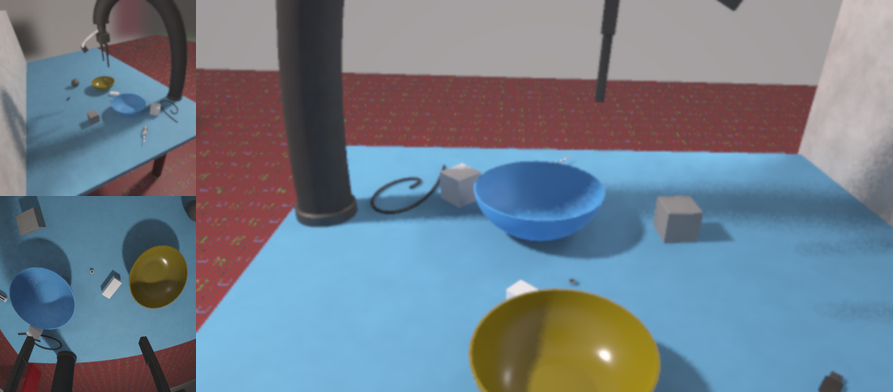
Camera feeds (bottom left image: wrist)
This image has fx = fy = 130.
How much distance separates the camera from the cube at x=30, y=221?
24.5 centimetres
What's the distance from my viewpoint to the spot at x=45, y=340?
49.2 centimetres
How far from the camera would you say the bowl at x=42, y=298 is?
39.5 centimetres
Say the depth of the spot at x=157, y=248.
30.4 centimetres
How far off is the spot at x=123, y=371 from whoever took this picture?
226.3 centimetres
